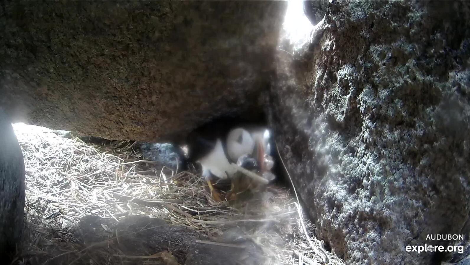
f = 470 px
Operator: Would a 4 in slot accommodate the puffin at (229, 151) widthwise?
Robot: No.
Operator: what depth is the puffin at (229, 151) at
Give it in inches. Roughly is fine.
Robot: 39
